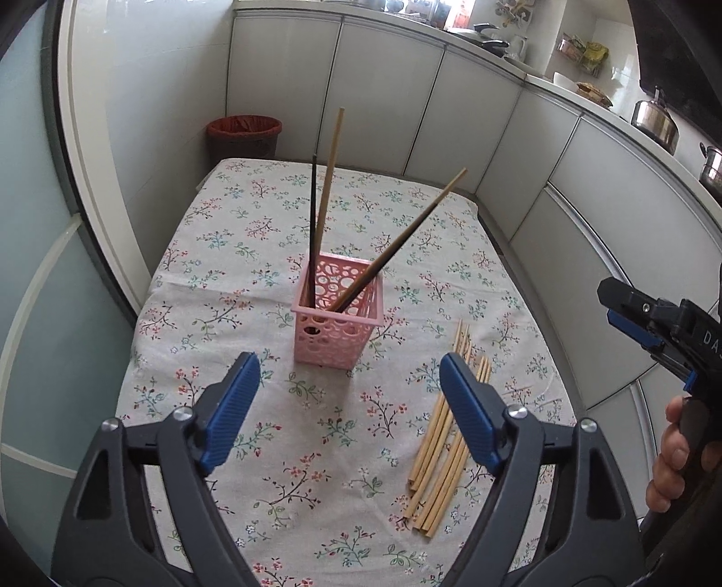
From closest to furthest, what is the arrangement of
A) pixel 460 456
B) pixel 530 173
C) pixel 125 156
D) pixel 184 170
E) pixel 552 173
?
pixel 460 456
pixel 125 156
pixel 184 170
pixel 552 173
pixel 530 173

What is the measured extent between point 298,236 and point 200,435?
1.227 ft

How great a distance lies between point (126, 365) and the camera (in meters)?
0.324

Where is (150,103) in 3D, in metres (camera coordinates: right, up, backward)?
(-0.426, 0.391, -0.386)

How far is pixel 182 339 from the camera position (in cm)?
27.2

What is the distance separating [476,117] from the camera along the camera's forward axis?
0.940 metres

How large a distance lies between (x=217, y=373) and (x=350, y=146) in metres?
1.043

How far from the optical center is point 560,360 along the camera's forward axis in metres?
0.694

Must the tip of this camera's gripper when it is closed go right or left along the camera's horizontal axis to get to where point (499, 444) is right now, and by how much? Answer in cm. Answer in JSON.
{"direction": "right", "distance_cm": 4.6}

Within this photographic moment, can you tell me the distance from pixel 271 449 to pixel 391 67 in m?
1.139

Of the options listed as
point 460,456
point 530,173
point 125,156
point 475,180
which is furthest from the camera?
point 475,180

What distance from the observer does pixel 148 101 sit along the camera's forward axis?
374mm

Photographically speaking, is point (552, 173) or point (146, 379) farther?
point (552, 173)

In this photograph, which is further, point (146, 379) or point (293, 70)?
point (293, 70)

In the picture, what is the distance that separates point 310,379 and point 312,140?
1.011m

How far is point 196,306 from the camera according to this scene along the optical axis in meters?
0.305

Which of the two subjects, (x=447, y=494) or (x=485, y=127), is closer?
(x=447, y=494)

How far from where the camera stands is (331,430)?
248 mm

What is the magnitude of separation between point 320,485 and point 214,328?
0.204 m

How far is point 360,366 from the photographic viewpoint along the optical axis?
0.997ft

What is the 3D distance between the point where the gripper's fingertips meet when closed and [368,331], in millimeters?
109

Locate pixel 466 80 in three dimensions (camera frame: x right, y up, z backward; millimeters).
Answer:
(471, 814, -813)

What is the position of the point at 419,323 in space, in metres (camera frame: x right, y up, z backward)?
(0.096, -0.052, -0.362)

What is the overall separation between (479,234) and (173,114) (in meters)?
0.795

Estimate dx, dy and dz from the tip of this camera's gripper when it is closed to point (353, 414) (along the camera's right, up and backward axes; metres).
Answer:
(0.005, -0.099, -0.134)

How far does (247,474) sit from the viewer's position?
199mm

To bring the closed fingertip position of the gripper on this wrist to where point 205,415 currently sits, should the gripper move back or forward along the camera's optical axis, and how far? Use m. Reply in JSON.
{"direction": "back", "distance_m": 0.059}
